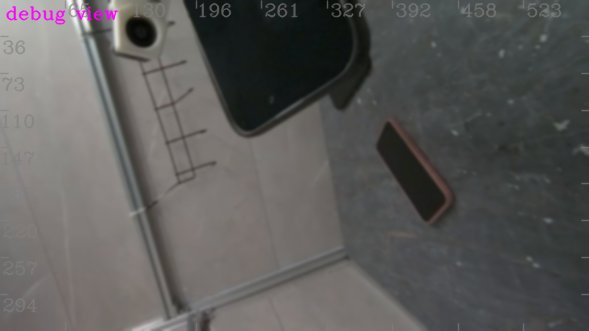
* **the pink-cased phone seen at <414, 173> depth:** 44.1 cm.
